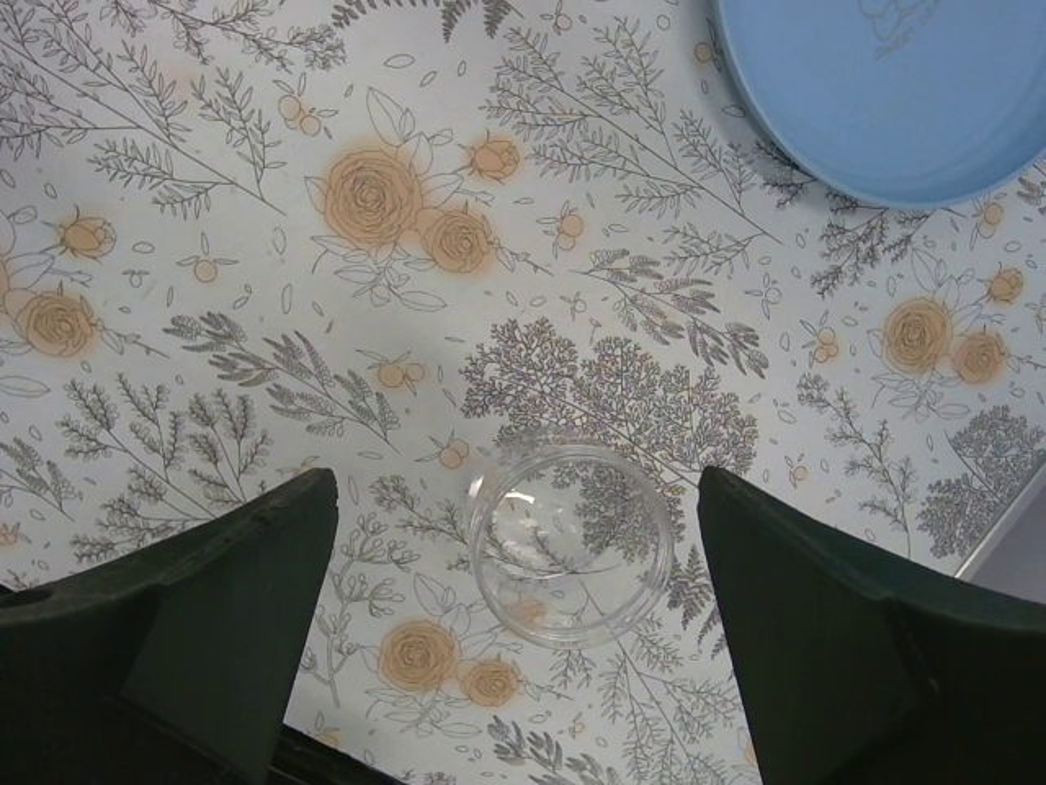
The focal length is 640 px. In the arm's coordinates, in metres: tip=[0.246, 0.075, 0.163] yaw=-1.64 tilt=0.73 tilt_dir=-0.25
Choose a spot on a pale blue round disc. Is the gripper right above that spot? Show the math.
Pale blue round disc: at (906, 102)
Where the gripper would land: (470, 389)
Offset right in the picture ≈ 0.206 m
Offset up in the picture ≈ 0.134 m
Picture right, in the arm's axes = (cos(yaw), sin(yaw)) = (cos(-1.64), sin(-1.64)) = (-0.069, -0.998)
Picture up, in the arm's axes = (-sin(yaw), cos(yaw)) = (0.998, -0.069)
Move = offset right · picture right + offset up · picture up = 0.206 · (-0.069, -0.998) + 0.134 · (0.998, -0.069) = (0.120, -0.215) m
Target = tip + move = (0.246, 0.075) + (0.120, -0.215) = (0.366, -0.140) m
Length of the move = √(0.120² + (-0.215)²) = 0.246 m
Lined up (within 0.02 m)? 0.246 ≥ 0.02, so no
